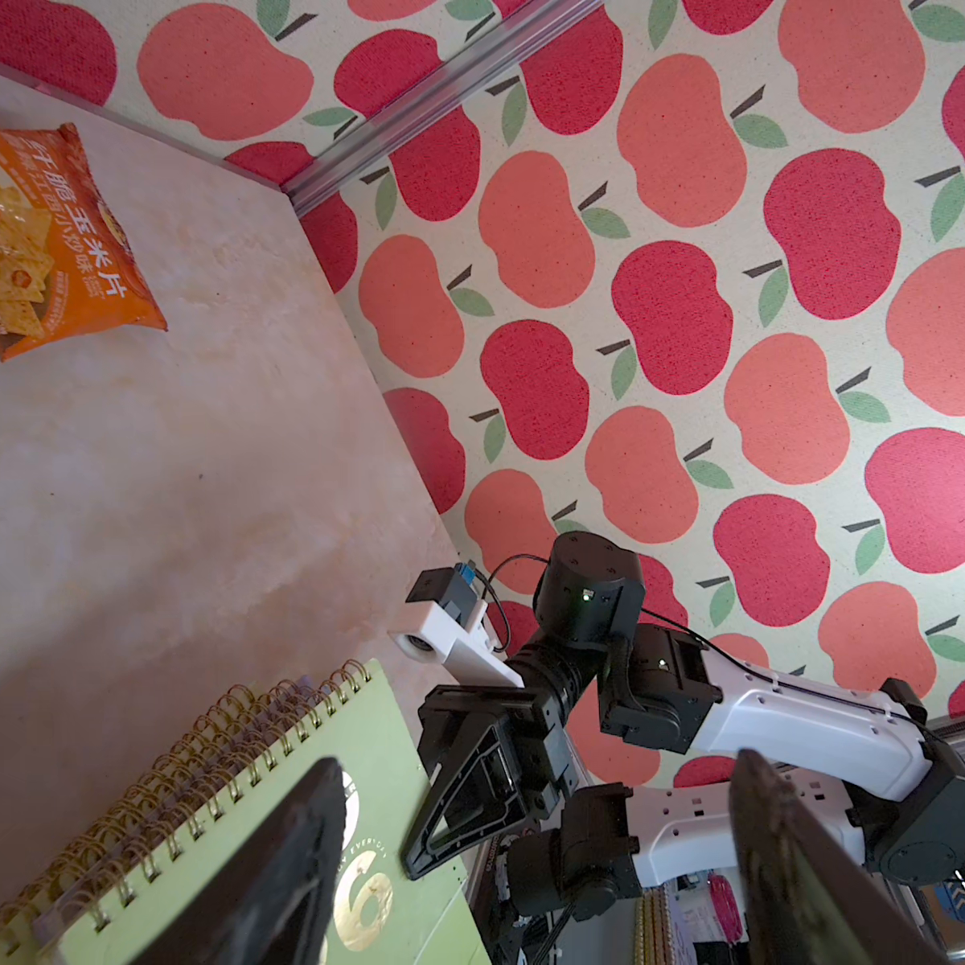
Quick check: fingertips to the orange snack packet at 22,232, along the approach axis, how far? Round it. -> 26 cm
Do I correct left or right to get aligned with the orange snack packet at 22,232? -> Left
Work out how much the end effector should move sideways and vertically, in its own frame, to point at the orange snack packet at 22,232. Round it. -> Left 28 cm, up 6 cm
